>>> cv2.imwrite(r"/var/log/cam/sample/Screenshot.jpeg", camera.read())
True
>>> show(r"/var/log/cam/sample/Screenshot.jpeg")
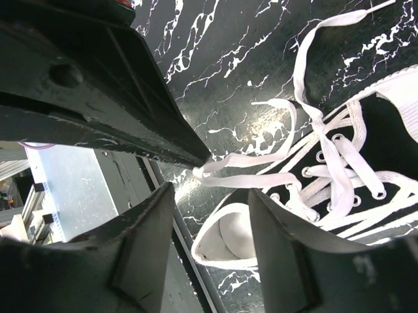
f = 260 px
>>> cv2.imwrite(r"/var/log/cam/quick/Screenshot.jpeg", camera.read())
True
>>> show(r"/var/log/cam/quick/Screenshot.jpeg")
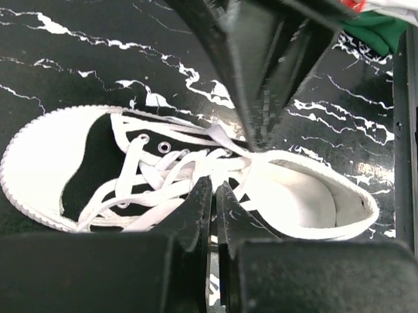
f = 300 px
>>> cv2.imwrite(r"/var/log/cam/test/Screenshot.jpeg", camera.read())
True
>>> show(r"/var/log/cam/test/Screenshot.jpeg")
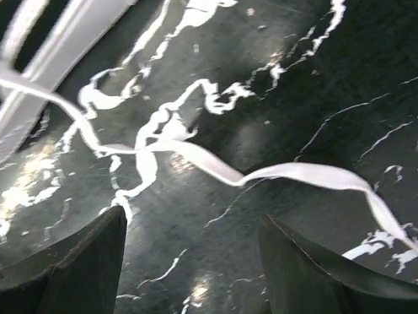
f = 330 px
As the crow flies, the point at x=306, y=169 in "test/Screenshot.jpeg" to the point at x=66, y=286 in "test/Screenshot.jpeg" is 12 centimetres.
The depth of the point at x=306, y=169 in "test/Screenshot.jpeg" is 17 centimetres.
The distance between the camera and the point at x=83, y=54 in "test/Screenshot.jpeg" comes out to 17 centimetres.
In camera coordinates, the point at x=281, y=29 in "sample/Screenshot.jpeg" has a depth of 25 centimetres.
